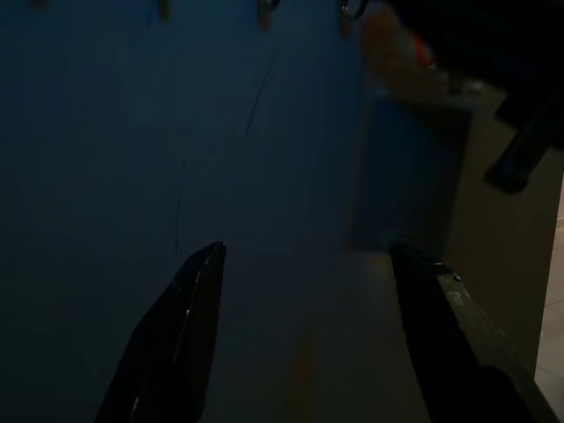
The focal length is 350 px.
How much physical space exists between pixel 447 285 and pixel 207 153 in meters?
0.145

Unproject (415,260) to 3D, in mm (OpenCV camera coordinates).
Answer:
(34, 13, 92)

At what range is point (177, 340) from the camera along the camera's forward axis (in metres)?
0.071

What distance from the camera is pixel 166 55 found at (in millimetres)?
181

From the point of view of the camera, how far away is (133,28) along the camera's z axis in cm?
17.5

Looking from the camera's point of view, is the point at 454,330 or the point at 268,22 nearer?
the point at 454,330

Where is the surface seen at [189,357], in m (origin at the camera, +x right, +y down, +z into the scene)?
(-0.020, 0.031, 0.075)

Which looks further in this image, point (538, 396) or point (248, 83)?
point (248, 83)

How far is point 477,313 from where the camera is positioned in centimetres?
7.4

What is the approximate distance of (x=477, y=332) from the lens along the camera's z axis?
0.069 meters

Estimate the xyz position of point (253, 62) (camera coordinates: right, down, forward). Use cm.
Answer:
(-1.7, -8.1, 19.3)

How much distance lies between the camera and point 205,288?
3.52 inches

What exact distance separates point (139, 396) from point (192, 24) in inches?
7.08

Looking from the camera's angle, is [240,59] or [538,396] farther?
[240,59]

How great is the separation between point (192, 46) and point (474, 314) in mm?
178

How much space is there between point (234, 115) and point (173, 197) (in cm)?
5.6

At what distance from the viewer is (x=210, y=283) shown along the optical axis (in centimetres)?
9.3

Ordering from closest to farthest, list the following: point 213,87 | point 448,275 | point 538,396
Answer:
point 538,396 < point 448,275 < point 213,87

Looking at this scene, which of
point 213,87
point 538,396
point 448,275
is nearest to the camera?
point 538,396

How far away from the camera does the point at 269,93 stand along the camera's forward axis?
0.643ft

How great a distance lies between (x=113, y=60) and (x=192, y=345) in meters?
0.154

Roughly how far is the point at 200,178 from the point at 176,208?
21 millimetres

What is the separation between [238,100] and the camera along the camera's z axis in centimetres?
19.3
